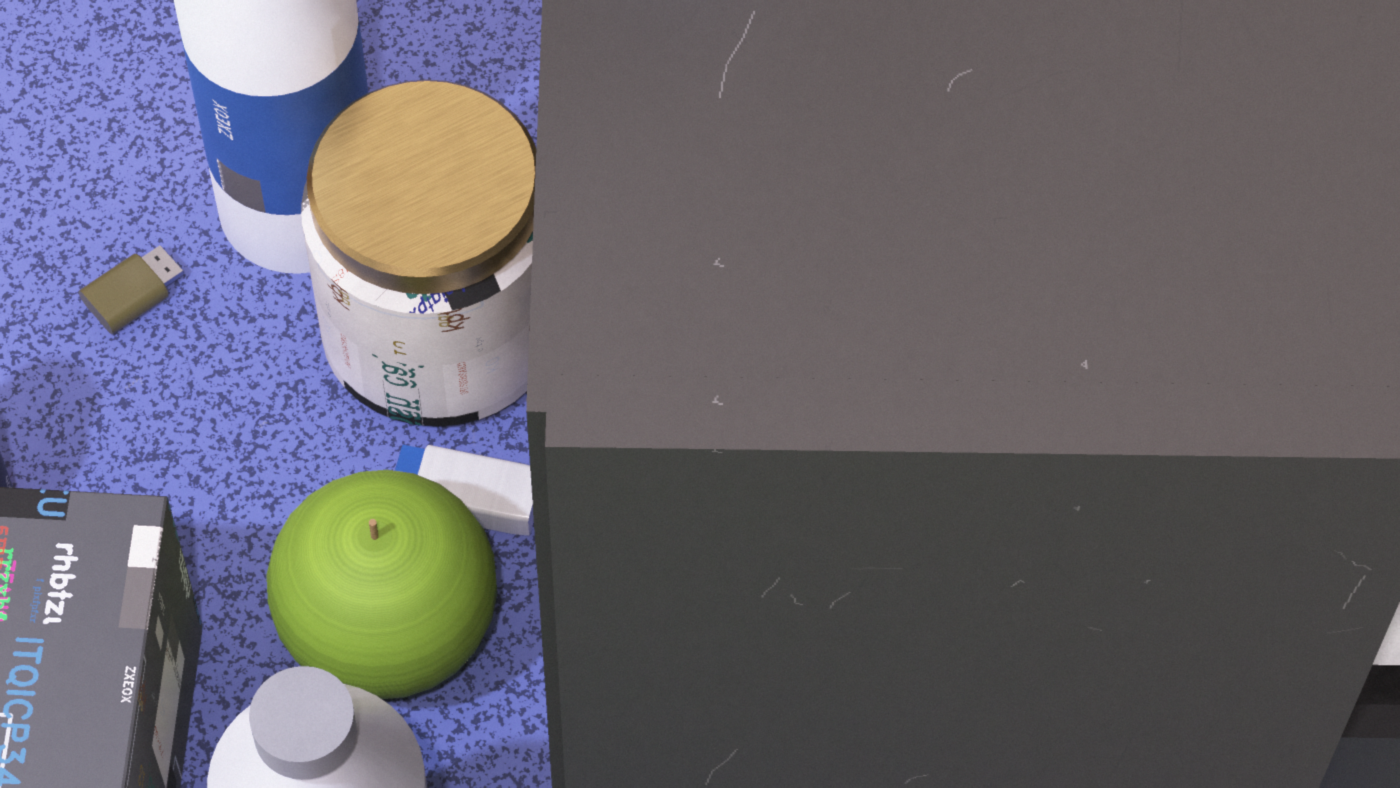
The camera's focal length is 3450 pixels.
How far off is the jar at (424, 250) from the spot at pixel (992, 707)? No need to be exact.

49 cm

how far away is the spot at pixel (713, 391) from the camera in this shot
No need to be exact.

60 cm

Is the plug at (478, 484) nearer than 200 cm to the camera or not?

Yes

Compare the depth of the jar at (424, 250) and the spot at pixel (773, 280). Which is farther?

The jar at (424, 250)

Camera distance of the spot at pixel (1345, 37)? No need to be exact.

64 cm

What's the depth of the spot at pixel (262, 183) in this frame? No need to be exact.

120 cm

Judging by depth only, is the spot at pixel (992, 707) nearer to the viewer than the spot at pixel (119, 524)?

Yes

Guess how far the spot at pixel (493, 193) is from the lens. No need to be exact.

115 cm

